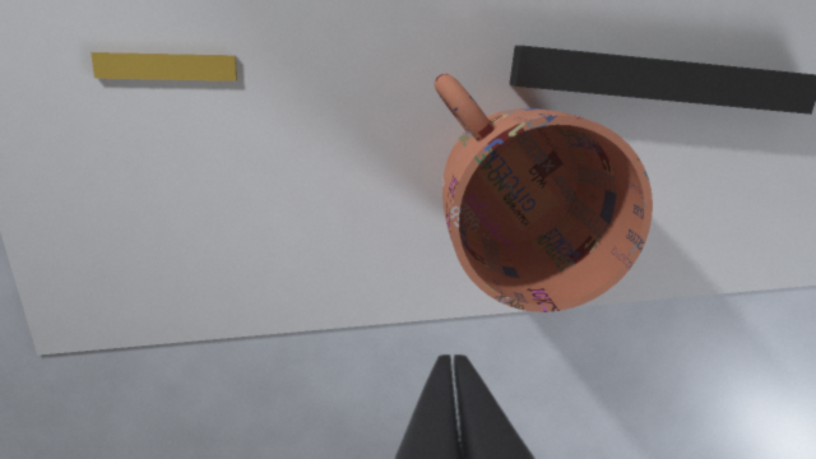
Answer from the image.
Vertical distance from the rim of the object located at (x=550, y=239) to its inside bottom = 0.078 metres
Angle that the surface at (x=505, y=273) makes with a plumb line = 2 deg
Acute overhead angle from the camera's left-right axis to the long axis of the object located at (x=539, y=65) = 5 deg
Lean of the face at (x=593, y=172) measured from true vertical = 5 deg
